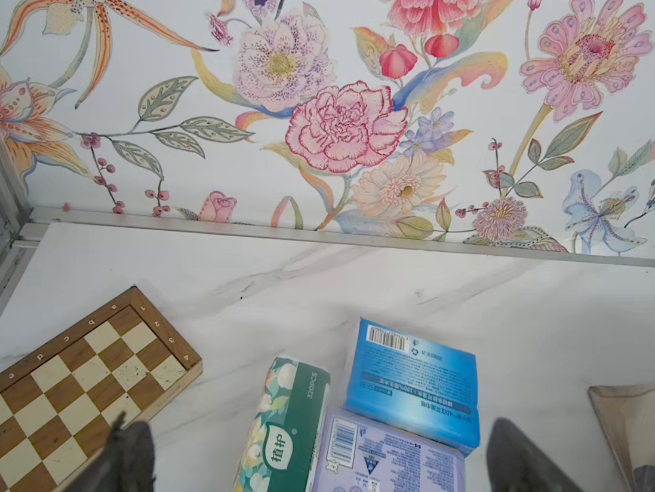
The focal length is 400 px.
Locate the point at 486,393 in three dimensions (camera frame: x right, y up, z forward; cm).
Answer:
(19.1, -16.4, 49.8)

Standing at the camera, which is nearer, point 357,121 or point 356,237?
point 357,121

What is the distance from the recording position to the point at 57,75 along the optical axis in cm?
43.9

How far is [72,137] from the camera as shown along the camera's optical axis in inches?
19.54

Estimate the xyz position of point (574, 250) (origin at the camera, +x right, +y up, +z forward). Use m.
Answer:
(0.443, -0.005, 0.730)

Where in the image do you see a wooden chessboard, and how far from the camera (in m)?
[23, 425], 0.359 m

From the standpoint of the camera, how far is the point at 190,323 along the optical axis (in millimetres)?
480

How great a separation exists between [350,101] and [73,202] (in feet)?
1.360

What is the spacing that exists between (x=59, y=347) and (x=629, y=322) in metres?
0.745

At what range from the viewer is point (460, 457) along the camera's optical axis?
39.3cm

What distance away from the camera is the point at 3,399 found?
36.7cm

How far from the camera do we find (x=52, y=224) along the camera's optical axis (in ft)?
1.731

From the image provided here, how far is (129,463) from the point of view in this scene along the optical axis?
85mm

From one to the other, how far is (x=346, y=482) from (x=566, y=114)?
0.500m

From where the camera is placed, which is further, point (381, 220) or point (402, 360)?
point (381, 220)

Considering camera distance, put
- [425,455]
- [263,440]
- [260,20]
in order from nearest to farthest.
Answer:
[263,440]
[425,455]
[260,20]

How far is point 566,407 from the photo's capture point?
1.663ft

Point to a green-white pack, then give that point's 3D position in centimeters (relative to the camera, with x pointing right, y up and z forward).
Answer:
[279,464], at (-3.8, -15.6, 32.2)

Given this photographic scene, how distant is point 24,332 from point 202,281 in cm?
19.1
